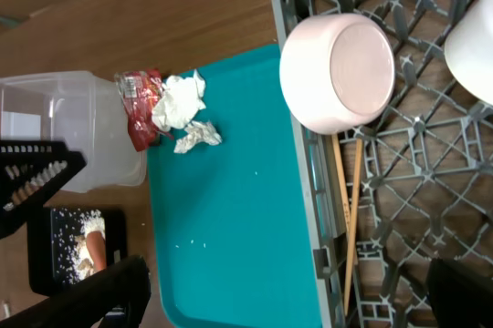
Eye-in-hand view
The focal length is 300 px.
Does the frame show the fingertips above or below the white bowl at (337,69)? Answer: Below
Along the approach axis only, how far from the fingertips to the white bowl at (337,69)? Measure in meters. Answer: 0.188 m
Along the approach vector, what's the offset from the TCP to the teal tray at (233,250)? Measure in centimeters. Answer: 27.9 cm
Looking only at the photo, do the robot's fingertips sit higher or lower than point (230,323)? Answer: Higher
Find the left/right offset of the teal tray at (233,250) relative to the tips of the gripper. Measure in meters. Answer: 0.085 m left
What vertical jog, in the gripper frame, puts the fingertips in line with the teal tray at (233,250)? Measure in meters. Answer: 0.234 m down
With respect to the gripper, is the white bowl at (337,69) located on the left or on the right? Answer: Right
